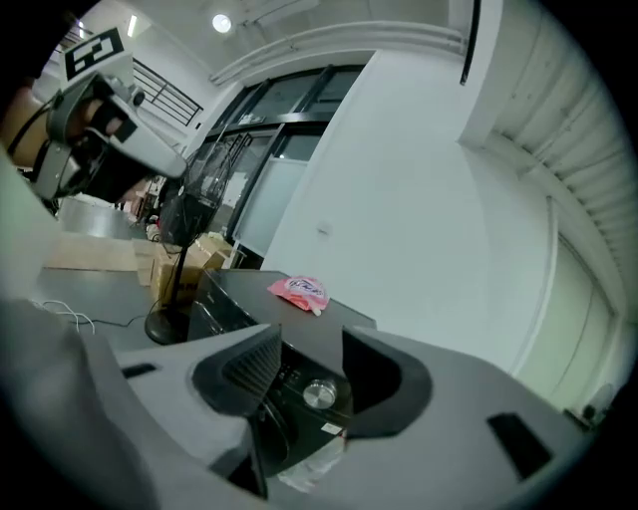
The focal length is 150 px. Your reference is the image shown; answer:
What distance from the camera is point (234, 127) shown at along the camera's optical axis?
2139 millimetres

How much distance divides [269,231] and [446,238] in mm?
1639

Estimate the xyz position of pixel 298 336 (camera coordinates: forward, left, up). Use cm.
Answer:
(35.2, 3.5, -20.8)

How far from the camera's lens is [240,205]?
181.2cm

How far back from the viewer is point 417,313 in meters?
0.811

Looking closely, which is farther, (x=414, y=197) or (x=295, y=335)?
(x=414, y=197)

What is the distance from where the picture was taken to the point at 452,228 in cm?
77.9

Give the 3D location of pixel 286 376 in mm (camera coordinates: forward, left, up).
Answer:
(288, 59, -281)

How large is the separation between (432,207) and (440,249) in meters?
0.288

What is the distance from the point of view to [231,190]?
200.6 centimetres

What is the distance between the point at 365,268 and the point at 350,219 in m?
0.360

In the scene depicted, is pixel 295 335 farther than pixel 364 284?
No

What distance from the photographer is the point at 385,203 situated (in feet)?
3.157

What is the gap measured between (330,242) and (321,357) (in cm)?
84.7

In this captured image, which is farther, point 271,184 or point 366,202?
point 271,184

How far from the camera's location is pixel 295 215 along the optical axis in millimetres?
1204

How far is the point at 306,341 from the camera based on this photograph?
34.3 centimetres
